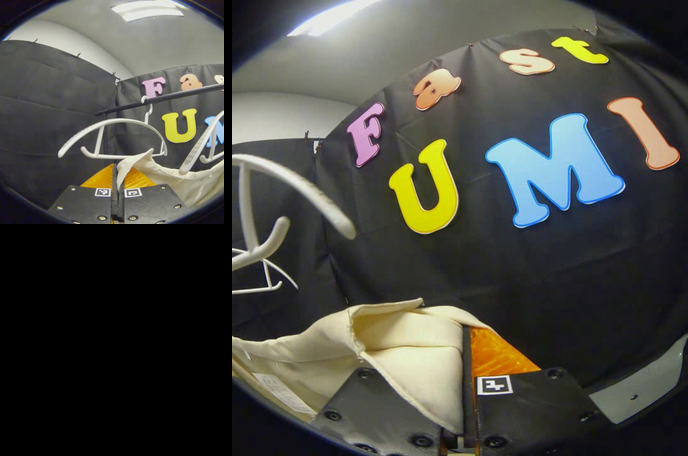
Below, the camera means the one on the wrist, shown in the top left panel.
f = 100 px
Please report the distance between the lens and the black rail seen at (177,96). 8.3 in
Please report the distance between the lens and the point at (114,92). 46.0 in
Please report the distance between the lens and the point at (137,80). 43.1 in
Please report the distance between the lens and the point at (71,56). 31.6 in
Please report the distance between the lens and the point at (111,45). 59.5 in
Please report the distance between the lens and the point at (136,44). 56.7 in
